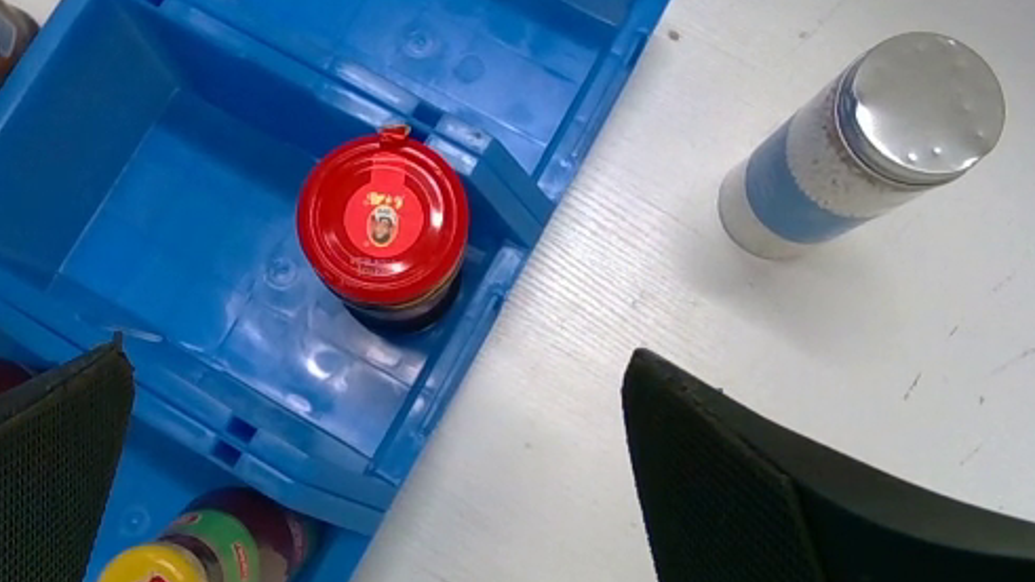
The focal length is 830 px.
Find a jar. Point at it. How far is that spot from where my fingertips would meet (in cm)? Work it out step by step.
Where the fingertips would meet: pixel (374, 364), depth ≈ 14.9 cm
Jar: pixel (382, 211), depth ≈ 31.5 cm
Ahead = object depth - fingertip depth = 31.5 - 14.9 = 16.6 cm
Right of the fingertips ≈ -0.4 cm
Down from the fingertips ≈ -3.9 cm
Straight-line distance = √(ahead² + right² + down²) = √(16.6² + (-0.4)² + (-3.9)²) = 17.1 cm
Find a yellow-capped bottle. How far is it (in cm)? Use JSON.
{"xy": [224, 559], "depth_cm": 27.5}
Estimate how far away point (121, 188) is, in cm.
46.4
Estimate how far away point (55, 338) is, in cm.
33.9
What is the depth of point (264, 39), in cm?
36.0
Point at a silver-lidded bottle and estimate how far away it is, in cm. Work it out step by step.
Location: (903, 123)
Opposite edges: (818, 96), (899, 204)
Size in the image = √((899 - 818)² + (204 - 96)²) = 135 px
Actual size ≈ 5.4 cm
Depth = focal length × actual size / size in the image = 830 × 5.4 / 135 = 33.2 cm
